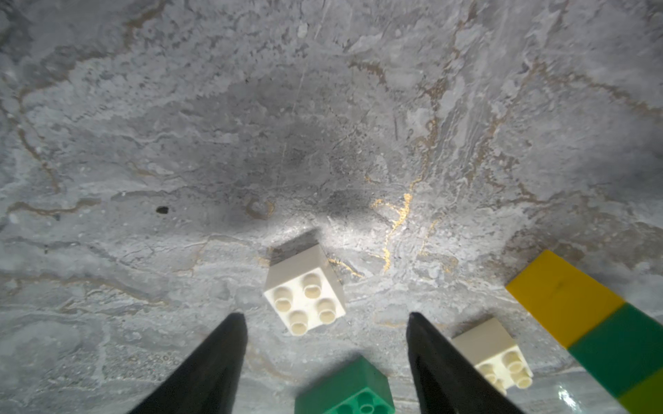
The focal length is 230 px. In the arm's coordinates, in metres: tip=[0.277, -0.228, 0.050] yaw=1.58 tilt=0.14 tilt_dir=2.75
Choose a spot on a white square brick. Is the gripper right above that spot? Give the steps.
White square brick: pixel (305, 296)
Spot straight below the gripper: (324, 289)
Offset right in the image ≈ -0.010 m
Offset up in the image ≈ -0.001 m
Image right, in the arm's axes = (cos(yaw), sin(yaw)) = (cos(1.58), sin(1.58)) = (-0.009, 1.000)
Image up, in the arm's axes = (-sin(yaw), cos(yaw)) = (-1.000, -0.009)
Move = offset right × image right + offset up × image up = -0.010 × (-0.009, 1.000) + (-0.001) × (-1.000, -0.009) = (0.001, -0.010) m
Target = tip + move = (0.277, -0.228) + (0.001, -0.010) = (0.278, -0.238) m
Length of the move = √(0.001² + (-0.010)²) = 0.010 m
Lined up (within 0.02 m)? 0.010 < 0.02, so yes
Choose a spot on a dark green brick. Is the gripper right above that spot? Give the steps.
Dark green brick: pixel (355, 391)
Spot straight below the gripper: (324, 289)
Offset right in the image ≈ 0.019 m
Offset up in the image ≈ -0.078 m
Image right, in the arm's axes = (cos(yaw), sin(yaw)) = (cos(1.58), sin(1.58)) = (-0.009, 1.000)
Image up, in the arm's axes = (-sin(yaw), cos(yaw)) = (-1.000, -0.009)
Move = offset right × image right + offset up × image up = 0.019 × (-0.009, 1.000) + (-0.078) × (-1.000, -0.009) = (0.078, 0.020) m
Target = tip + move = (0.277, -0.228) + (0.078, 0.020) = (0.355, -0.208) m
Length of the move = √(0.078² + 0.020²) = 0.081 m
Lined up (within 0.02 m)? 0.081 ≥ 0.02, so no
